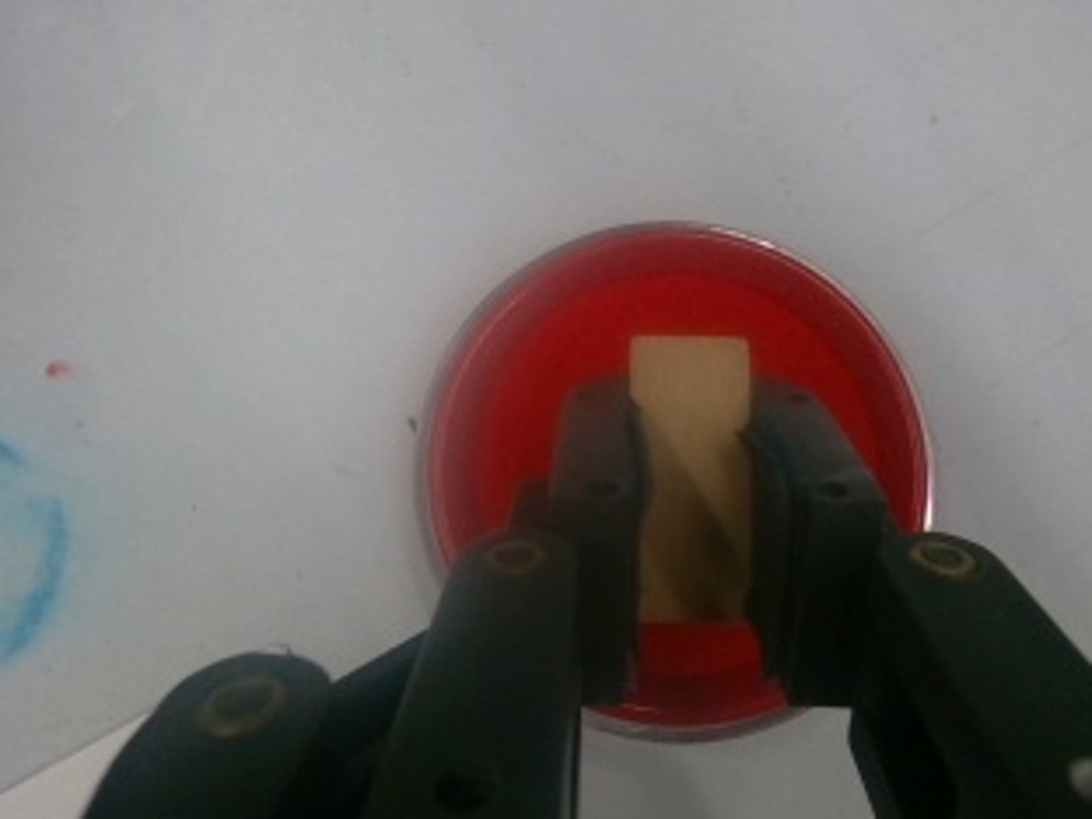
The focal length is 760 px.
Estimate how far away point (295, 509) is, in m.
0.13
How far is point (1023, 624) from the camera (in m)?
0.06
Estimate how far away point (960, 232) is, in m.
0.14
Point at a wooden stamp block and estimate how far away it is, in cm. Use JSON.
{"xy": [691, 456], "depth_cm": 8.7}
